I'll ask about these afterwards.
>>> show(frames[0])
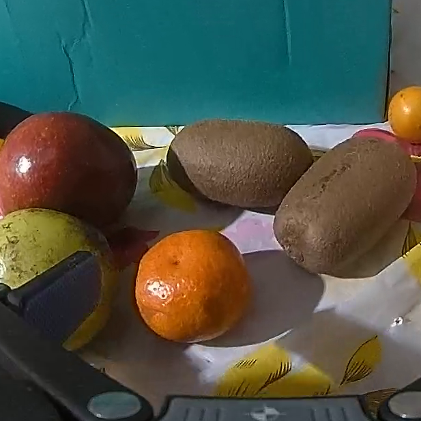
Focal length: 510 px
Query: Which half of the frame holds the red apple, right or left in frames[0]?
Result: Left
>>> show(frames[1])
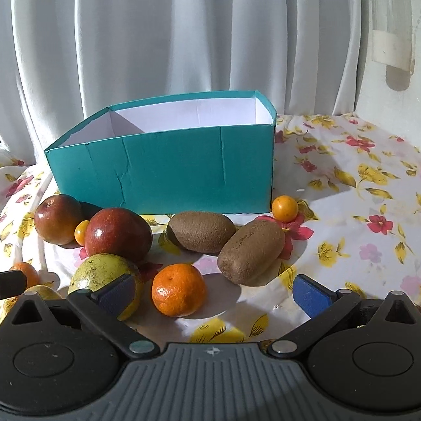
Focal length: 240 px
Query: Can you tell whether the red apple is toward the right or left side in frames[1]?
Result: Left
